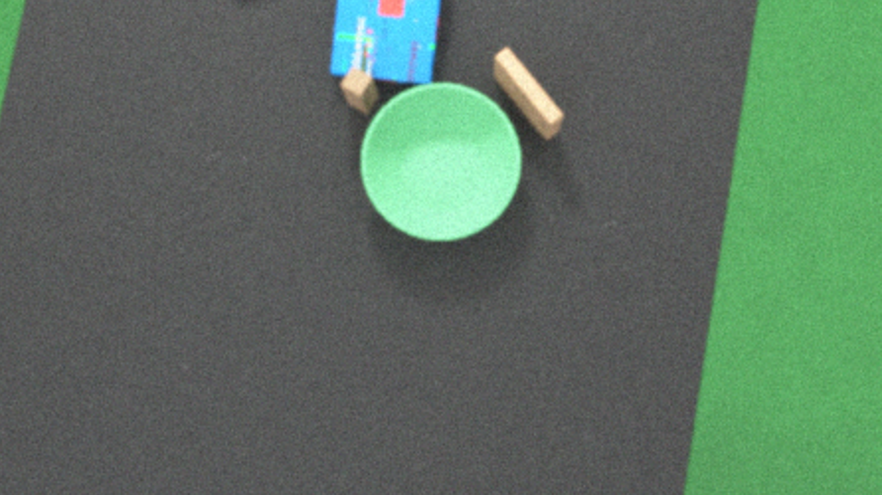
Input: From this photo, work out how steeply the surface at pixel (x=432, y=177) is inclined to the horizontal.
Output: 0°
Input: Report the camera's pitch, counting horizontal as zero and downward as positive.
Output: 81°
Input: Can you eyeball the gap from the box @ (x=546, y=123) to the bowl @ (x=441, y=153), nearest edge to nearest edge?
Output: 0.022 metres
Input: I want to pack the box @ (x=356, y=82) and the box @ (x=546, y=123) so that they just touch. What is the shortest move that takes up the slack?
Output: 0.104 metres
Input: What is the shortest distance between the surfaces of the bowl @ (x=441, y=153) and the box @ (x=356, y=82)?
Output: 0.017 metres
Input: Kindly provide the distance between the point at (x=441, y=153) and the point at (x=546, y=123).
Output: 0.099 metres
